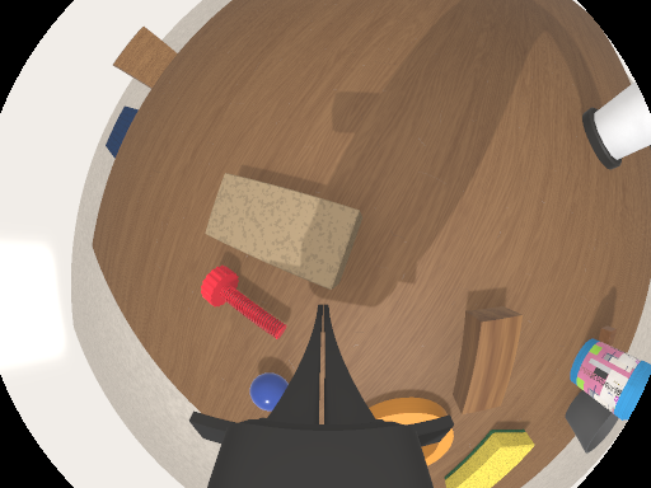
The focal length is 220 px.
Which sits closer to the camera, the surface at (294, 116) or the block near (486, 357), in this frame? The block near (486, 357) sits closer.
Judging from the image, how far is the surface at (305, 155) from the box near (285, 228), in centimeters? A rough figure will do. It comes to 8 cm.
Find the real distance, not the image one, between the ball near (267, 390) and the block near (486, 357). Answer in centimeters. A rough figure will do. Estimated: 18 cm.
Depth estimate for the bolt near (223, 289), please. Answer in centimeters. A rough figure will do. 18 cm, roughly.
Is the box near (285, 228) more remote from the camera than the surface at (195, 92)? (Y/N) N
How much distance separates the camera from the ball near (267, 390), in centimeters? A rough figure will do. I'd estimate 16 cm.
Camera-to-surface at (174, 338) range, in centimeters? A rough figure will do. It's about 23 cm away.
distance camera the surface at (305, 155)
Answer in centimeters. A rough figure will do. It's 19 cm away.
